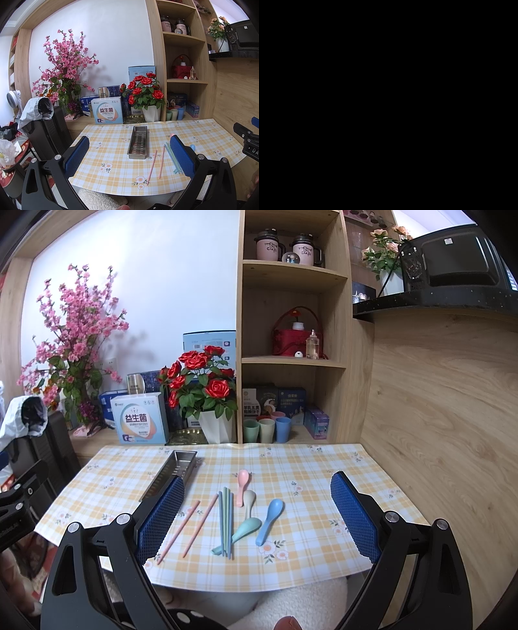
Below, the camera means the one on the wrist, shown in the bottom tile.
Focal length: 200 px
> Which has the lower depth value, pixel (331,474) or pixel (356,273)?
pixel (331,474)
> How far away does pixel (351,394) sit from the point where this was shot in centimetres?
75.2
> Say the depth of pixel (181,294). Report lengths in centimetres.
86.0
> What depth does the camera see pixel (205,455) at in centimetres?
75.4
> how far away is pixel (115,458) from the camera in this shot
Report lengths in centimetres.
69.0
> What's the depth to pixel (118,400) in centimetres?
77.9
